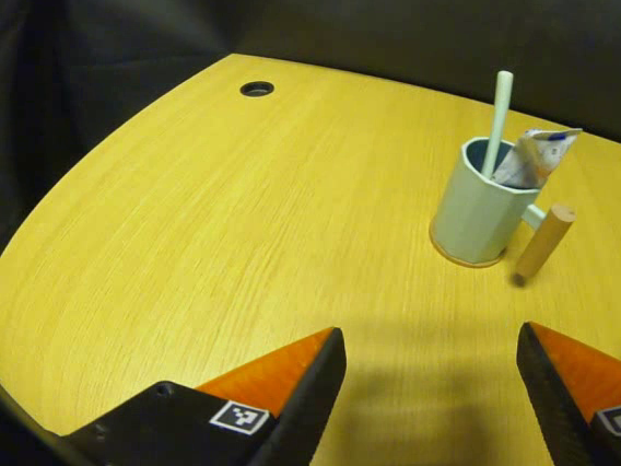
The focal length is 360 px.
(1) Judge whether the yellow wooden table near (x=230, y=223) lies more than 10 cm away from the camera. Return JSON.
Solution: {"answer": true}
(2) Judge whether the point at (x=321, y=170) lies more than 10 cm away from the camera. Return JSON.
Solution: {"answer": true}
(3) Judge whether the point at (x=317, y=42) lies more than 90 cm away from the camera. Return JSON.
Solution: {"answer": false}
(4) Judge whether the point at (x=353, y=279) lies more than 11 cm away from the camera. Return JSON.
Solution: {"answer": true}
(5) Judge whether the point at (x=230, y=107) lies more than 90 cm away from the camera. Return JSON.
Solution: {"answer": false}
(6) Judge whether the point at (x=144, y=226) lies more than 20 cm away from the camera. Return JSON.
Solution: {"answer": true}
